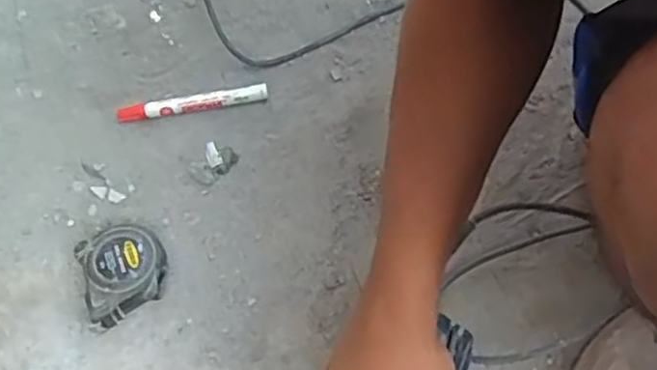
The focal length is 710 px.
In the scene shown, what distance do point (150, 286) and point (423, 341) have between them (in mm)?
276

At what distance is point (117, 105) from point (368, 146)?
0.254 meters

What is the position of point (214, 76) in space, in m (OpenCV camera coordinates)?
(-0.117, -0.111, 0.727)

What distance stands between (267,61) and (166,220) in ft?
0.639

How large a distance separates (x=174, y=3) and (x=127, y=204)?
232 millimetres

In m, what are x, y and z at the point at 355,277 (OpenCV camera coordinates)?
(0.024, 0.083, 0.637)

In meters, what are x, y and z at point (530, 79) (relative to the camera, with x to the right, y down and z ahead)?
(0.117, -0.061, 0.416)

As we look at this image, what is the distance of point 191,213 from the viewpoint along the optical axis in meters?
0.665

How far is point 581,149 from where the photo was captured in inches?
27.02

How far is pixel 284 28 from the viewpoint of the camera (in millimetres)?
746

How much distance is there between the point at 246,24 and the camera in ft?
2.467

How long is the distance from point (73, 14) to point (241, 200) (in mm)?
276

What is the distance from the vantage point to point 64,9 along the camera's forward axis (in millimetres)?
743

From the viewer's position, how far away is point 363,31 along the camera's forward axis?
74.8cm

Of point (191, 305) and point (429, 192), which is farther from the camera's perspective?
point (191, 305)

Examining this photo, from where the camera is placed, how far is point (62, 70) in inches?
28.44

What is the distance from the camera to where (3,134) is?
69.9 cm

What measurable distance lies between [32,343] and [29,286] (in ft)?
0.175

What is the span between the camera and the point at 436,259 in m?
0.410
